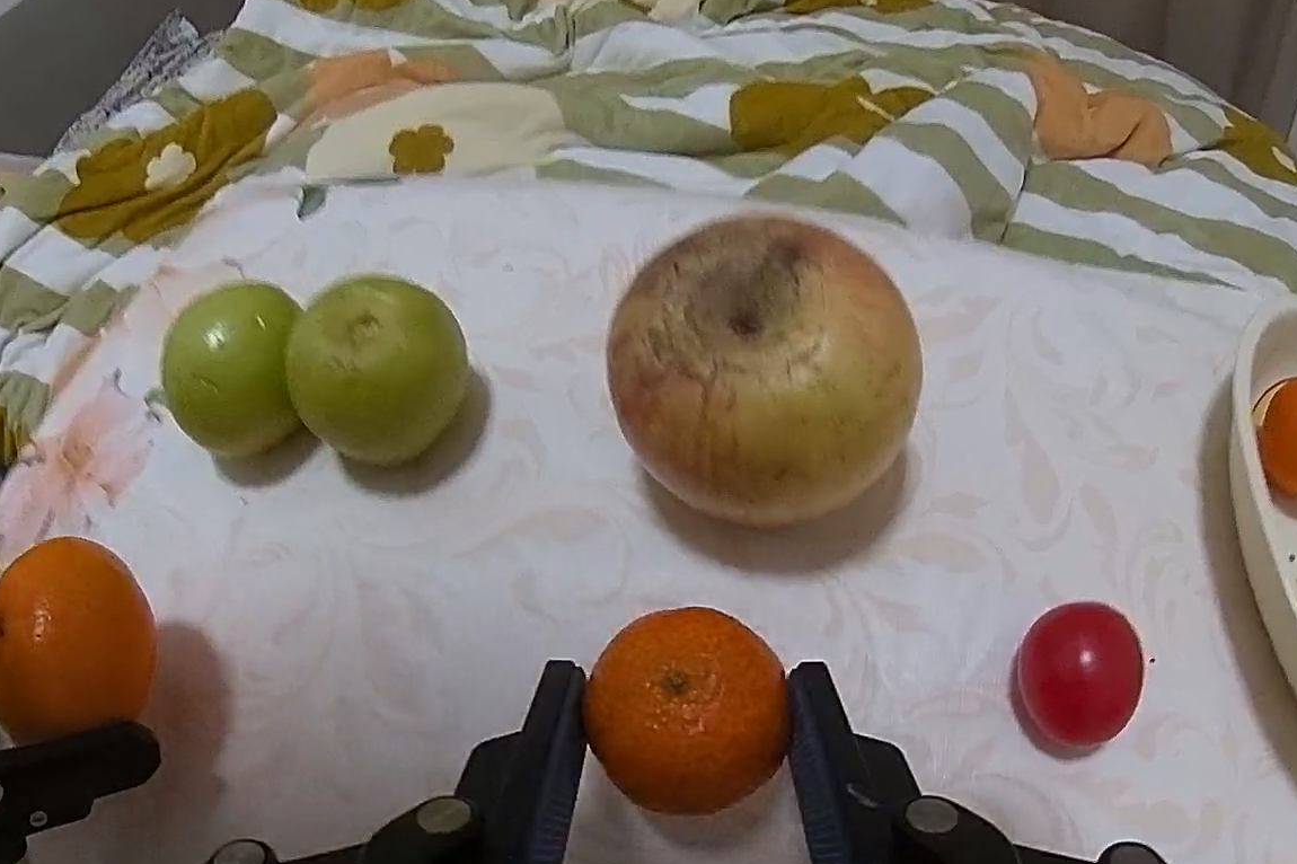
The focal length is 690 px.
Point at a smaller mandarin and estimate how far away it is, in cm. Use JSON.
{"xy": [686, 708], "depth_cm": 10.4}
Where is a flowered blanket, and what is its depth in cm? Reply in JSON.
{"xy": [680, 69], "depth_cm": 62.3}
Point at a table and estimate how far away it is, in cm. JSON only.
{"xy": [455, 554], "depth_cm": 17.7}
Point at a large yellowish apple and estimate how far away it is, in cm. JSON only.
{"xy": [765, 385], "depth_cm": 13.0}
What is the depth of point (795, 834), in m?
0.138
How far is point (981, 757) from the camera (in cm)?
14.2
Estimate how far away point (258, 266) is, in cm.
25.3
